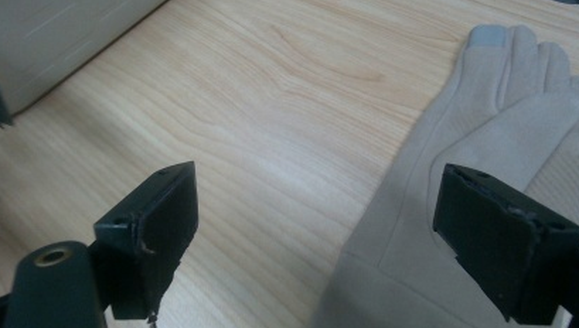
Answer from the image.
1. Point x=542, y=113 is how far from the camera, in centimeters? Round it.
Approx. 16 cm.
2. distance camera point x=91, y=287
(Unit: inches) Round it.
Approx. 2 in.
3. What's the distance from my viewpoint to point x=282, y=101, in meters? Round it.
Approx. 0.20 m.
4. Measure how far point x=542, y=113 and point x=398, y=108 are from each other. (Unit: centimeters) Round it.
Approx. 7 cm.
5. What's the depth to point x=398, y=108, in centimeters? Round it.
Approx. 19 cm.
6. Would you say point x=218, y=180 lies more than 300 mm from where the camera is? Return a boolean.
False
